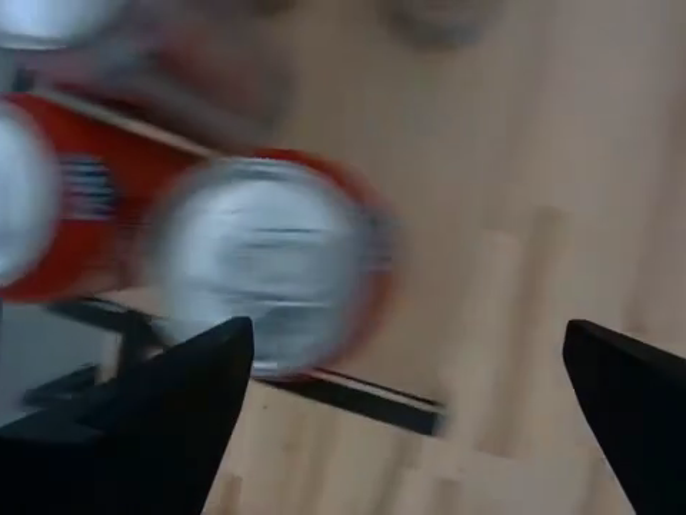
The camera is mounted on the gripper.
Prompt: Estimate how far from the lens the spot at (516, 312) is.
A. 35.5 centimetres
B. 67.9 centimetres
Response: A

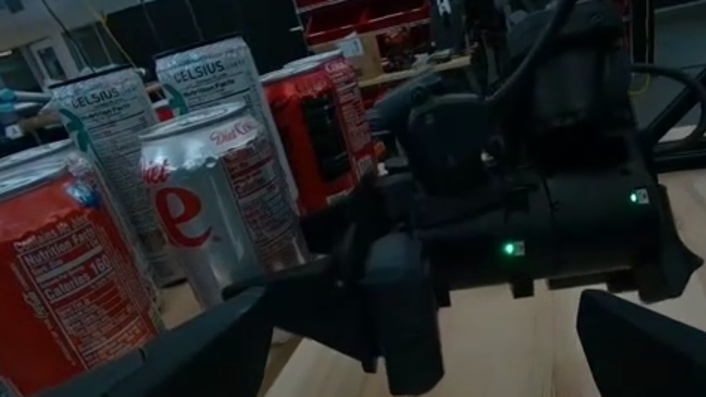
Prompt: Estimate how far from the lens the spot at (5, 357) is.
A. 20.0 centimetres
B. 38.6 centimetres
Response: A

